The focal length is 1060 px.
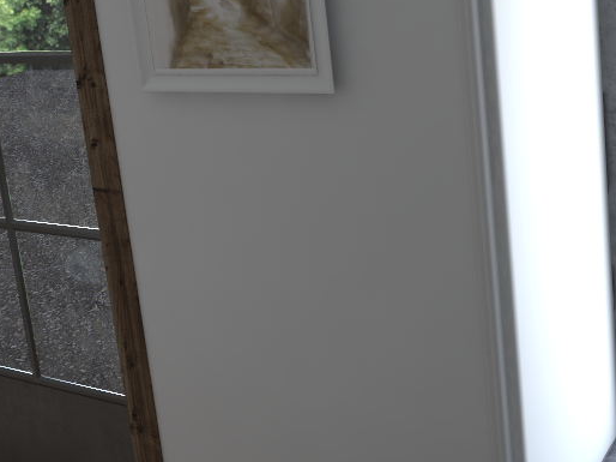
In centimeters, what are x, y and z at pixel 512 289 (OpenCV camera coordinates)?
(34, 9, 186)

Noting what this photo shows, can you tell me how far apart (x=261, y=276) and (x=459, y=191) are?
0.47m

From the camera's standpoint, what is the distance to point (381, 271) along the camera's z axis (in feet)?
6.44

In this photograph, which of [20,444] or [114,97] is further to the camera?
[20,444]

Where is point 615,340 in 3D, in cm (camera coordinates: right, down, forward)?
(66, 23, 244)

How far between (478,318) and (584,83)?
560 millimetres

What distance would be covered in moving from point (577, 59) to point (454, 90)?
44cm

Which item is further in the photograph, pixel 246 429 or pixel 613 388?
pixel 613 388

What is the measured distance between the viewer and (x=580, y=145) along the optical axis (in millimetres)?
2142

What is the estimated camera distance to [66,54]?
7.71 ft

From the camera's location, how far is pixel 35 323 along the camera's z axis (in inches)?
107

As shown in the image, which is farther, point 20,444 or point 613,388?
point 20,444

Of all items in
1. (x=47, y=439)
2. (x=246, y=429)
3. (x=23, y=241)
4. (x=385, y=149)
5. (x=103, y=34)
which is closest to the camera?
(x=385, y=149)

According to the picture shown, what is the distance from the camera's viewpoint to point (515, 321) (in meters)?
1.88

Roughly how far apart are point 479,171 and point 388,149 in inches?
6.6

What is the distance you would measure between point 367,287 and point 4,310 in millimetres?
1199

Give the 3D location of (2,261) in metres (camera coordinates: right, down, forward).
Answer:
(-0.79, 0.08, 2.70)

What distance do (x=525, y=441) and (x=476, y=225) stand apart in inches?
15.8

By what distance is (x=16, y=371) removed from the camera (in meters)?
2.82

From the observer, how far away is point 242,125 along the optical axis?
6.57 feet

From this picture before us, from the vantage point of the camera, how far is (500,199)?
1805 millimetres

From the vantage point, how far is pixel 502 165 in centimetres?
178

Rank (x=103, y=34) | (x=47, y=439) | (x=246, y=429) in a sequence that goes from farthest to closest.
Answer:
(x=47, y=439) > (x=246, y=429) > (x=103, y=34)
